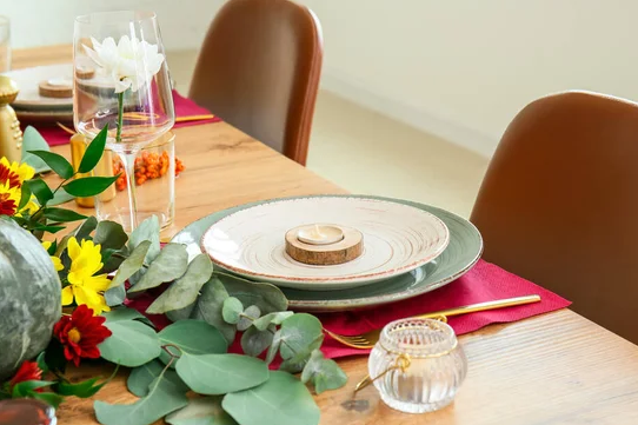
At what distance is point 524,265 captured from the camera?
1.21m

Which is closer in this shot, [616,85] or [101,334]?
[101,334]

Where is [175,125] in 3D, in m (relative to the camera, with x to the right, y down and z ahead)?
(-0.24, -0.14, 1.59)

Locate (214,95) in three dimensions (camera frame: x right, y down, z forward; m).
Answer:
(-0.21, -0.24, 1.96)

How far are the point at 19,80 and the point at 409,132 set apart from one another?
2.57 m

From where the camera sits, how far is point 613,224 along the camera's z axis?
111cm

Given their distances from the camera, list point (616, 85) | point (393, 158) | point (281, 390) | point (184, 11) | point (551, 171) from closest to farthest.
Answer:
point (281, 390), point (551, 171), point (616, 85), point (393, 158), point (184, 11)

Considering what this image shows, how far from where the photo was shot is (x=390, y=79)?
430 cm

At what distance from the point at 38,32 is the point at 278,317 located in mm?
4862

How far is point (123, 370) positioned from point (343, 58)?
13.0ft

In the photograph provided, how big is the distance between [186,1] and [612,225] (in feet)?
15.7

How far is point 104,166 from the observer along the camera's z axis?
115 centimetres

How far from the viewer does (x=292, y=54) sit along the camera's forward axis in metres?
1.77

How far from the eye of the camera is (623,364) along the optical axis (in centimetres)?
80

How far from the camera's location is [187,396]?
2.44ft

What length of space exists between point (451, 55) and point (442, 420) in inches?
129

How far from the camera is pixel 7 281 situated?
691 mm

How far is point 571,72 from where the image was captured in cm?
332

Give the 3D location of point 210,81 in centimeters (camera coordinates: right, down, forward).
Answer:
(-22, -27, 197)

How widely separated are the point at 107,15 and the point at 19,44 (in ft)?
15.3

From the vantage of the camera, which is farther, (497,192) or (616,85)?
(616,85)

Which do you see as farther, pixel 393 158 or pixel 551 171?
pixel 393 158

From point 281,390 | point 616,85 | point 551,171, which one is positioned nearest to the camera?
point 281,390
